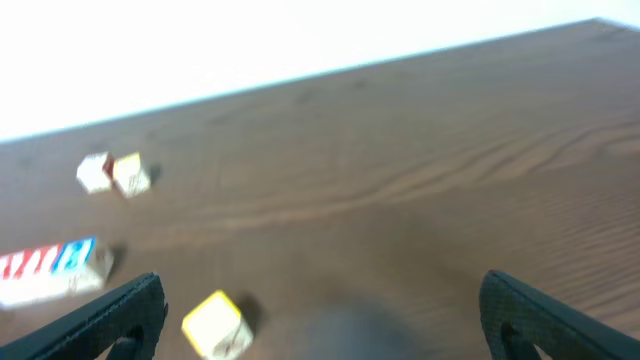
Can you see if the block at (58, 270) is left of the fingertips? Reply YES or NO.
YES

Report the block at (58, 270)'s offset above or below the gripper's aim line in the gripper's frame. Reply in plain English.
Shift 107 mm down.

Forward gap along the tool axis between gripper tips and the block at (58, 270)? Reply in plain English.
I'd say 135 mm.

